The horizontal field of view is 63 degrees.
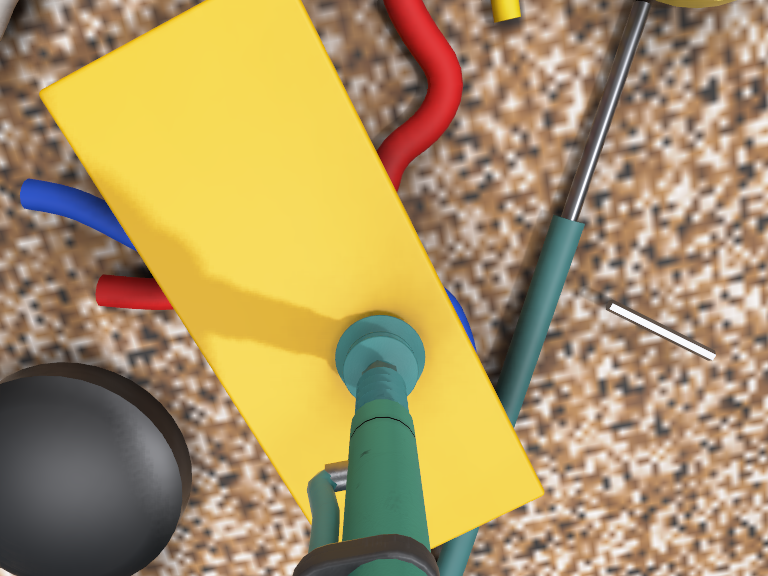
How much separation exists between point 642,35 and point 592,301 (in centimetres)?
12.8

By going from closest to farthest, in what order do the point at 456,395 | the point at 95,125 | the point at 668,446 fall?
the point at 95,125 → the point at 456,395 → the point at 668,446

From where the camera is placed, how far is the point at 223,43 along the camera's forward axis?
0.665 ft

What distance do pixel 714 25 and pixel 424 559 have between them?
0.285 meters

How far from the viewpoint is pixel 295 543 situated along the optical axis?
35.6 cm

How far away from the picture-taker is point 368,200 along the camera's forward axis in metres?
0.219

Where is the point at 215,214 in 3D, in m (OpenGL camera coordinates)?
(-0.058, 0.025, -0.217)

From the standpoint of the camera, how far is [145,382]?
0.330 m

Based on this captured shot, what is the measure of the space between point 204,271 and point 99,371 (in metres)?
0.141

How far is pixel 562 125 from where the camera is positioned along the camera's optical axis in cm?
30.0

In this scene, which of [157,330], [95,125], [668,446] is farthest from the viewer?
[668,446]

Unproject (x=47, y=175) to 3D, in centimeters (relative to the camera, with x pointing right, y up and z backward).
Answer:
(-16.2, 5.4, -30.2)

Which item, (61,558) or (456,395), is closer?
(456,395)

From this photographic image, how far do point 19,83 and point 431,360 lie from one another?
0.230 metres

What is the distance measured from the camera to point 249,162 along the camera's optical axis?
0.213 m

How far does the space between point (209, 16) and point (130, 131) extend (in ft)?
0.149

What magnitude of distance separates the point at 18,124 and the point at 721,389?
1.240 ft

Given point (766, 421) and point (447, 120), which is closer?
point (447, 120)

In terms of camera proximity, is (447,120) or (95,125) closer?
(95,125)

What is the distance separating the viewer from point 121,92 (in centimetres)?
20.4

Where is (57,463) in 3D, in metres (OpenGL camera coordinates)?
(-0.162, -0.087, -0.313)

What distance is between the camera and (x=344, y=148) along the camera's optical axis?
21.4 centimetres

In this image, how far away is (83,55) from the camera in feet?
0.948
